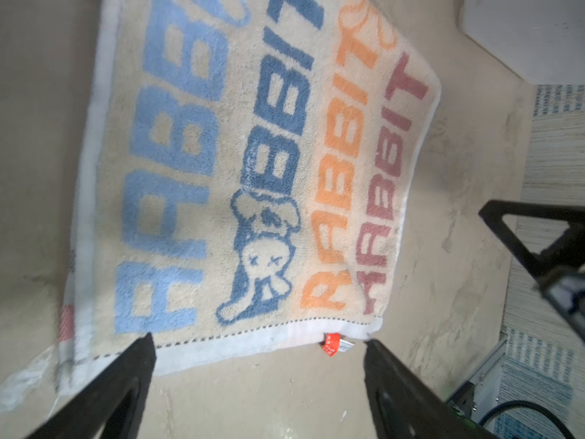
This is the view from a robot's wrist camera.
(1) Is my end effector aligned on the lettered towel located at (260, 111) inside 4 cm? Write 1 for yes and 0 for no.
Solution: 0
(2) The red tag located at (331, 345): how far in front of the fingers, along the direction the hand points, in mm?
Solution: 86
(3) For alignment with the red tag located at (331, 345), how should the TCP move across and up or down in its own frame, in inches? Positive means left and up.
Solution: -2.6, -4.3
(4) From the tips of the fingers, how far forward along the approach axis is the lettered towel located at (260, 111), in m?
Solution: 0.104
